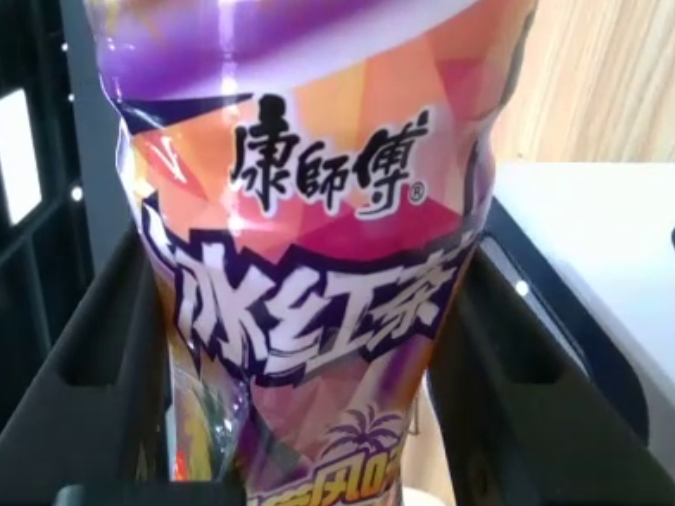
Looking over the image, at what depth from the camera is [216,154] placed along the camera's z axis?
68 millimetres

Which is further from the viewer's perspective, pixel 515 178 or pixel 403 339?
pixel 515 178

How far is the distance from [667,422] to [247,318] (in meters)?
0.071

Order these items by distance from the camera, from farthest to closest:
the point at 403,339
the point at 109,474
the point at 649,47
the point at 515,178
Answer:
1. the point at 649,47
2. the point at 515,178
3. the point at 403,339
4. the point at 109,474

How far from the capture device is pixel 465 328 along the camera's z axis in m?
0.095

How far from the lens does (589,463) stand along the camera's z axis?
7.4 centimetres

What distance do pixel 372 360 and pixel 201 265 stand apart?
0.031 m

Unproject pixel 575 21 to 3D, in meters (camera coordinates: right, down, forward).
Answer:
(0.107, -0.106, 0.272)

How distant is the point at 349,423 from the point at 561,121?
0.232 metres

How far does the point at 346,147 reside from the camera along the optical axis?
0.225 feet

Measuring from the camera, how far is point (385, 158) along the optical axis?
0.071 m

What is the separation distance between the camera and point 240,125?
0.215 ft

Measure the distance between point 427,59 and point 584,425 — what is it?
0.051 metres

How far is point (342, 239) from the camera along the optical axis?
0.246 ft

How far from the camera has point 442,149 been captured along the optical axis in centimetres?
7.3

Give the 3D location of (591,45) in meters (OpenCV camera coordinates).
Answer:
(0.107, -0.089, 0.257)

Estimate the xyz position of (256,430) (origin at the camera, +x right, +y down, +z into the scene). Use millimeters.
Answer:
(-14, 29, 92)

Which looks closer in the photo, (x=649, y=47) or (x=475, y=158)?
(x=475, y=158)

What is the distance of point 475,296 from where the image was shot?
10.1 centimetres

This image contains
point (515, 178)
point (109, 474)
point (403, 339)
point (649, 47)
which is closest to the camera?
point (109, 474)

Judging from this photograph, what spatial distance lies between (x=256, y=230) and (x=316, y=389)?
0.031 metres

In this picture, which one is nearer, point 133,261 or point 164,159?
point 164,159

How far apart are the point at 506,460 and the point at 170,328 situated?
5.3cm
